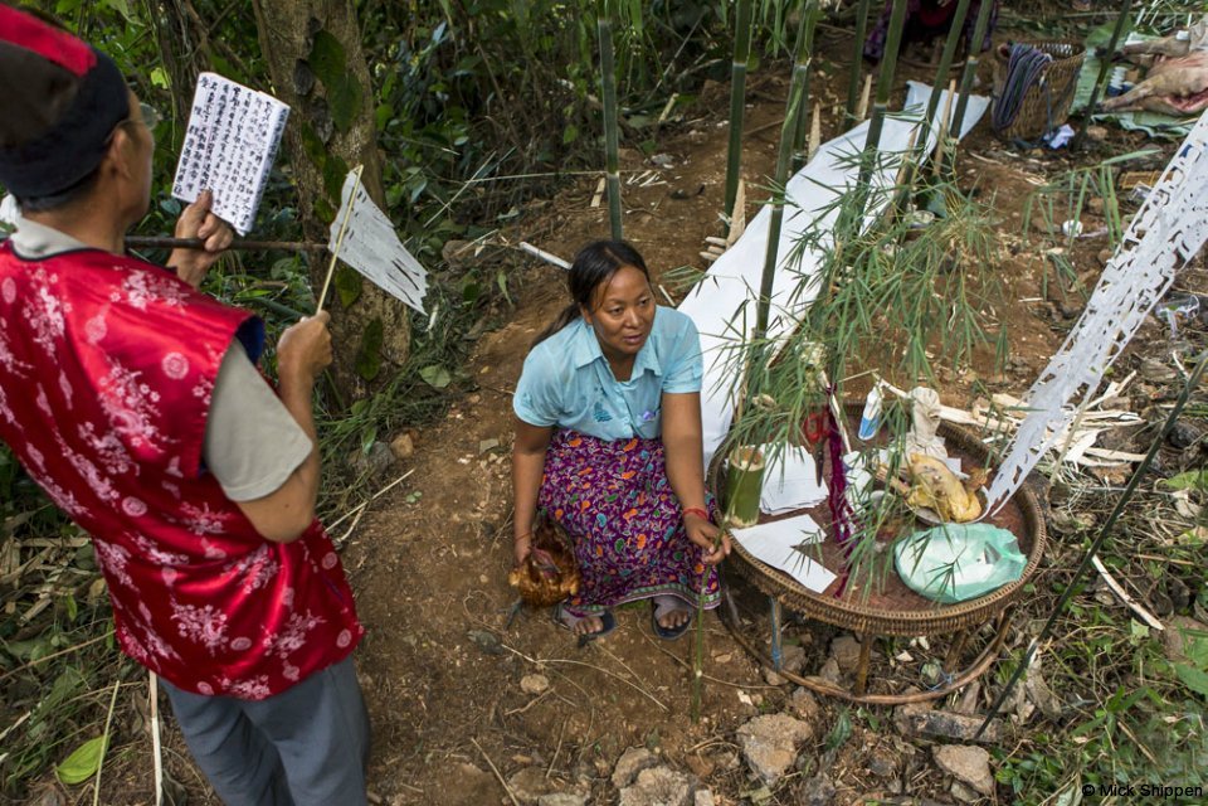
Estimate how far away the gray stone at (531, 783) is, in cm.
213.1
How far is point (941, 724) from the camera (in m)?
2.189
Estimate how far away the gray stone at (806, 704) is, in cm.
227.7
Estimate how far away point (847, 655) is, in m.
2.377
